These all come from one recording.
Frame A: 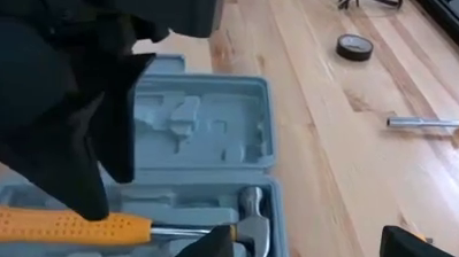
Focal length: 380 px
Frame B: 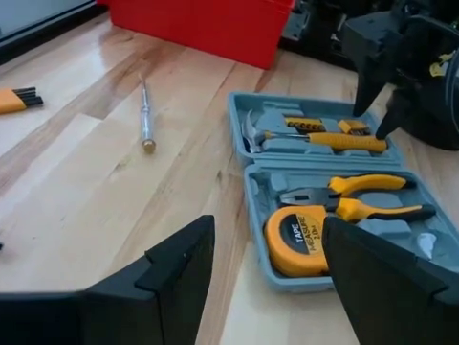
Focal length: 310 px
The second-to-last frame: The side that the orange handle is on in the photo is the left.
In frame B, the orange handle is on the right.
